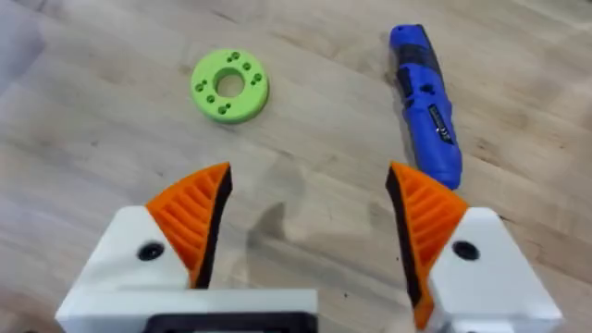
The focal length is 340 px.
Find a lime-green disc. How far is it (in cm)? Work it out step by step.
Location: (225, 63)
Endpoints: (191, 86), (268, 86)
Size in the image = 268 − 191 = 77 px
True size ≈ 9.0 cm
Distance = focal length × true size / size in the image = 340 × 9.0 / 77 = 39.7 cm
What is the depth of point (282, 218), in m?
0.441
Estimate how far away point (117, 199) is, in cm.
43.9
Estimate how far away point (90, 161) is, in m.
0.435
